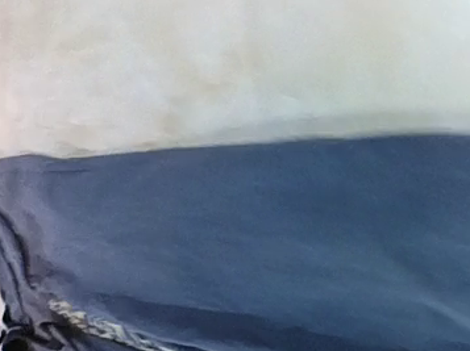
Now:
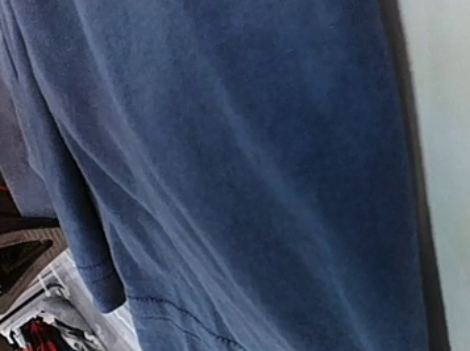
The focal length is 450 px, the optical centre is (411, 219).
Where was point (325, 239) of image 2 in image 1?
out of view
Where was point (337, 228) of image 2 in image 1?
out of view
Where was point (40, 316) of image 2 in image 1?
out of view
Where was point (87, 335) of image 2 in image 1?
out of view
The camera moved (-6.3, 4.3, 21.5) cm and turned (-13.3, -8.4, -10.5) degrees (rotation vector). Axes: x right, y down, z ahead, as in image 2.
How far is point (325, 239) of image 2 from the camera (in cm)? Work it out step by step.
In image 1: out of view, so can't triangulate
Depth by eye: about 7.0 cm
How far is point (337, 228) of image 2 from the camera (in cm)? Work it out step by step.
In image 1: out of view, so can't triangulate
Depth by eye: about 6.7 cm
